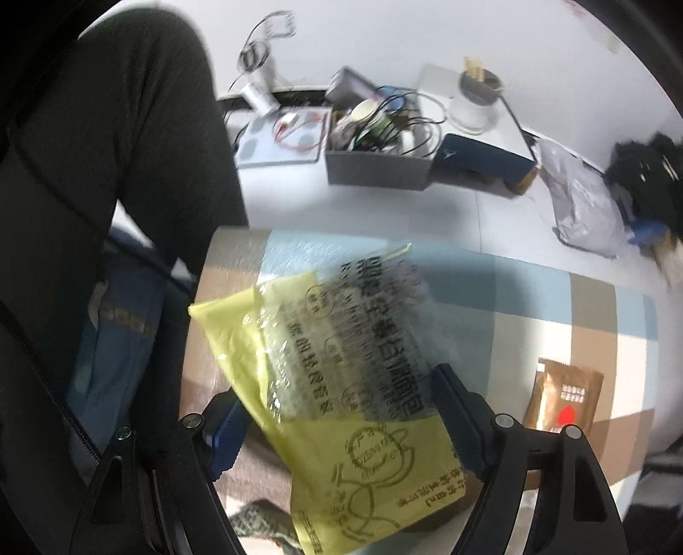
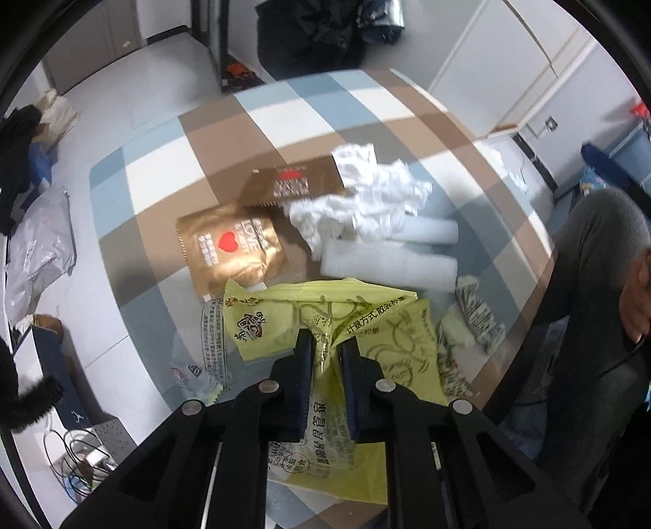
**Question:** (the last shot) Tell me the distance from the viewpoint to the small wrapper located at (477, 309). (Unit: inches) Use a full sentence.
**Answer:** Seen from the camera, the small wrapper located at (477, 309) lies at a depth of 6.6 inches.

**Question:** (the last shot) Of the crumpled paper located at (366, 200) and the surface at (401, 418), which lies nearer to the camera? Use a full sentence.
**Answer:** Looking at the crumpled paper located at (366, 200) and the surface at (401, 418), what sits nearer the lens is the surface at (401, 418).

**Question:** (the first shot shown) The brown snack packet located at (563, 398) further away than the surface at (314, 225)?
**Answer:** Nope

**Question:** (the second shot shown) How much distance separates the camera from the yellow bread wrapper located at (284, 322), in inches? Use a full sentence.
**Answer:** The camera sees the yellow bread wrapper located at (284, 322) at a depth of 4.8 inches.

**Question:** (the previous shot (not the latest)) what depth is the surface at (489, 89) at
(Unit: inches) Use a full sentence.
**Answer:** The surface at (489, 89) sits 16.6 inches from the camera.

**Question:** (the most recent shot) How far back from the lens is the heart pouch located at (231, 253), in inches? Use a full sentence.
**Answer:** The heart pouch located at (231, 253) has a depth from the camera of 5.6 inches.

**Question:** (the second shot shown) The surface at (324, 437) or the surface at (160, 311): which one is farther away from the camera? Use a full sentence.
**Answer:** Between the surface at (160, 311) and the surface at (324, 437), the one that lies farther from the camera is the surface at (160, 311).

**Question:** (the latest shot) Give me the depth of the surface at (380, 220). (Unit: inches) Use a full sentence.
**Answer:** Looking through the camera, the surface at (380, 220) is about 6.2 inches away.

